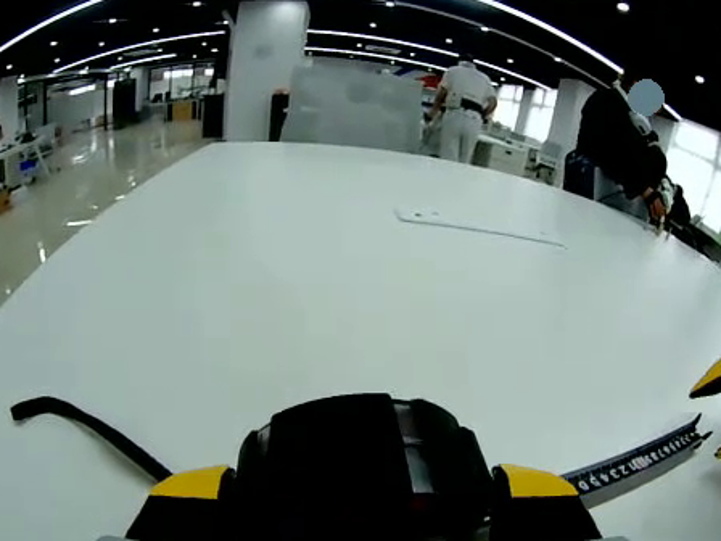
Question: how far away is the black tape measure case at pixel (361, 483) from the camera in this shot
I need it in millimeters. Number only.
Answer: 68

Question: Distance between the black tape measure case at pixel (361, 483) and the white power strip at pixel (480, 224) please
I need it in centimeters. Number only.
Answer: 49.7

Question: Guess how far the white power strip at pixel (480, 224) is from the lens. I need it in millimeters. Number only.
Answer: 512

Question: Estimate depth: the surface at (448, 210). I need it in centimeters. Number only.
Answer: 54.9

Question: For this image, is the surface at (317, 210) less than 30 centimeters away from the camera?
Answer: no

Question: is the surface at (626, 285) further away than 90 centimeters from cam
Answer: no

